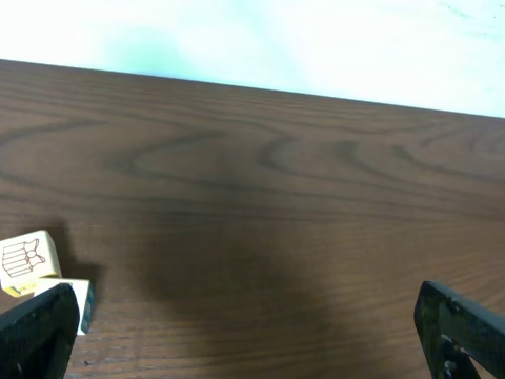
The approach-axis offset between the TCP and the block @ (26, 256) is 10 centimeters.
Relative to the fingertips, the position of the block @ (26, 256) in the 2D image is higher.
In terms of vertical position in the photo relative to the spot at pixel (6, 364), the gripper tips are further up.
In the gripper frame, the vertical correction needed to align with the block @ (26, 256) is 6 centimeters down.
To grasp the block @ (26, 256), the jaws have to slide left.
